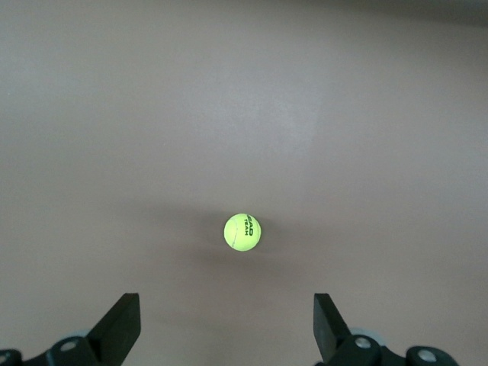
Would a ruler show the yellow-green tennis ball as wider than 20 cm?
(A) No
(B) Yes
A
